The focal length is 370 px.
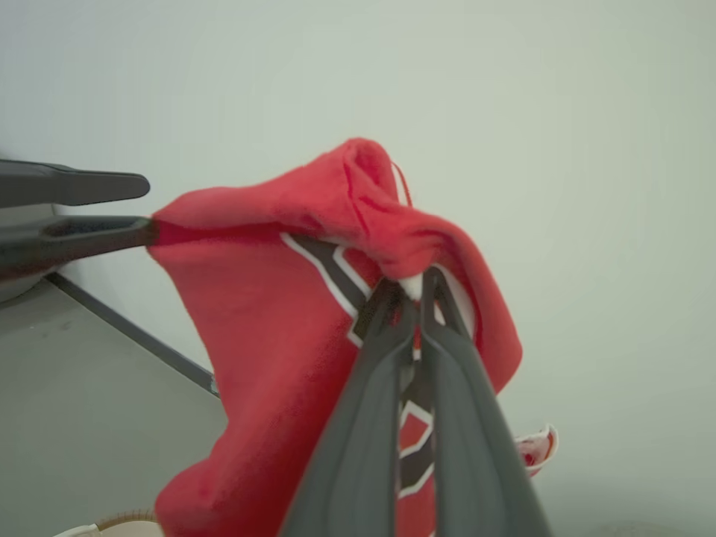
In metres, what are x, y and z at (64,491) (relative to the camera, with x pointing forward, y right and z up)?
(0.615, -0.465, -0.355)

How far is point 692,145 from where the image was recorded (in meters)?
0.318

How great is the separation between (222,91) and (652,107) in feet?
1.956

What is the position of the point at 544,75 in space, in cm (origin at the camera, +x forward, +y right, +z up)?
(37.8, 20.4, 21.2)

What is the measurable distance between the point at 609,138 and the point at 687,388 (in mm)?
289

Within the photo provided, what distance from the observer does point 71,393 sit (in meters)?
0.802

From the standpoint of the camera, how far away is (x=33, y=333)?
3.093 feet

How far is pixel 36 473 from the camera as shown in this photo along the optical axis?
0.633 m

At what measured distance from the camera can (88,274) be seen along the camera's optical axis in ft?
3.335

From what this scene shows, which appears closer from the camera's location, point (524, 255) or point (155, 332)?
point (524, 255)

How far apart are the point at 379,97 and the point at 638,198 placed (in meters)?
0.335

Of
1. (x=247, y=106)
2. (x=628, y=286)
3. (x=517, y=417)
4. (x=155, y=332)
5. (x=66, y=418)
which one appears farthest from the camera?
(x=155, y=332)

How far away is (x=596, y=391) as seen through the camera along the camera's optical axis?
418 millimetres

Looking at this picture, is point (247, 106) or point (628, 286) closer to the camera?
point (628, 286)

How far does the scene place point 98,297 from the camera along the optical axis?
1.022 meters

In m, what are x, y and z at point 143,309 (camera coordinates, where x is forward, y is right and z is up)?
(0.926, -0.504, -0.097)

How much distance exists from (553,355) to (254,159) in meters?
0.536

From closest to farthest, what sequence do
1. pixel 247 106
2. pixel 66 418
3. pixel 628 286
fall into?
pixel 628 286, pixel 247 106, pixel 66 418

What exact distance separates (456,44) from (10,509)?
0.904m

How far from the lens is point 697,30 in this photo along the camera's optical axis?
298 millimetres

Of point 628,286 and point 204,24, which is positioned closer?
point 628,286

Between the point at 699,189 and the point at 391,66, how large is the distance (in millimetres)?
374

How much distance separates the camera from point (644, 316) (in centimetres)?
37.2
